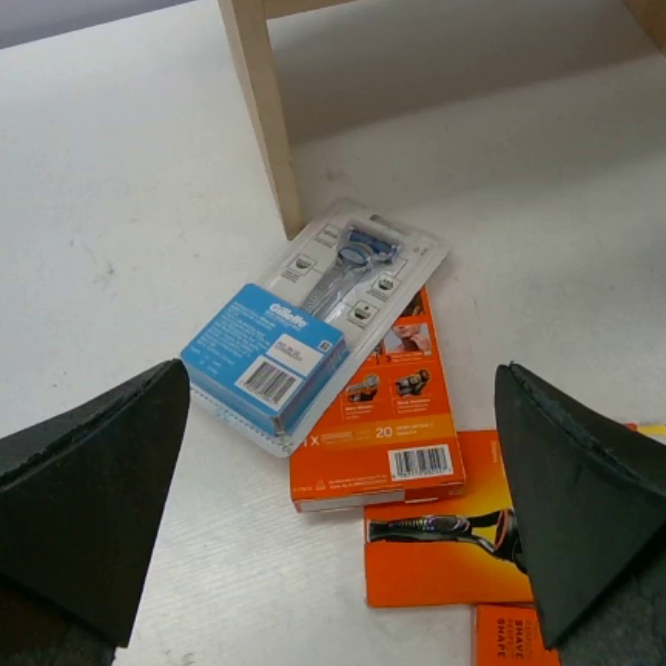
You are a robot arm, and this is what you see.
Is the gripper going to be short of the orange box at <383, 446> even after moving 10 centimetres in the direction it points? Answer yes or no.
no
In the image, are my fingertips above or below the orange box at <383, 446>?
above
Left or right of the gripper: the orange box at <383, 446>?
right
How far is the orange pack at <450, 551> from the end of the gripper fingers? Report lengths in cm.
roughly 24.6 centimetres
